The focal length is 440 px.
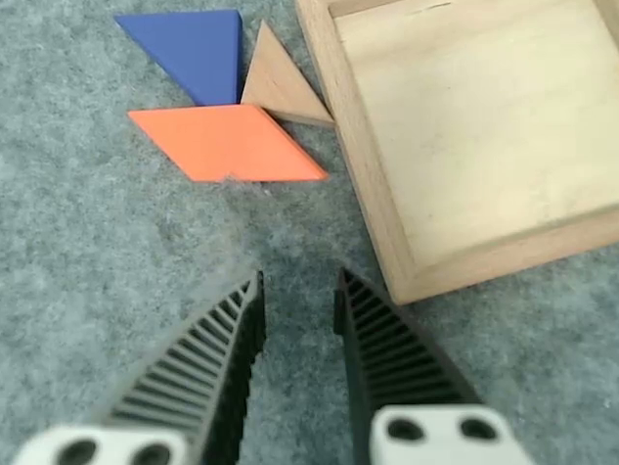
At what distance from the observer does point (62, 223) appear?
0.493ft

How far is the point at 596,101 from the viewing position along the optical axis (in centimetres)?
15.2

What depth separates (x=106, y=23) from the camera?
167mm

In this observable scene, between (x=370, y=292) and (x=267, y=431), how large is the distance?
5.5 cm

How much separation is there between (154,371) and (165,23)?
0.12 metres

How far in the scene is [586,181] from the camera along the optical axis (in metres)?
0.15

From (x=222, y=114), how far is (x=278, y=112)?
0.064 feet

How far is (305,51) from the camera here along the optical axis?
0.16 m

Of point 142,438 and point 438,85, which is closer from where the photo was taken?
point 142,438

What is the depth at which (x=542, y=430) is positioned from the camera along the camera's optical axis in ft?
0.43

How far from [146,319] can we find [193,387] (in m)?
0.06

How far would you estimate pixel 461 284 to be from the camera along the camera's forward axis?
0.14 m

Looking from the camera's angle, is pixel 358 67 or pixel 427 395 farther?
pixel 358 67

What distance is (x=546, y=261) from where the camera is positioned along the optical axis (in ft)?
0.45

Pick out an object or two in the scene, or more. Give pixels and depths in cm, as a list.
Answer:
- pale wooden tray (355,155): 14.4 cm

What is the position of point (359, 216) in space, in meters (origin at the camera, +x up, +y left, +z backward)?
(0.005, -0.017, -0.147)

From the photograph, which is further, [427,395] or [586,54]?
[586,54]

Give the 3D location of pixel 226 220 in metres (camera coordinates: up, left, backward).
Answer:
(0.004, 0.028, -0.148)
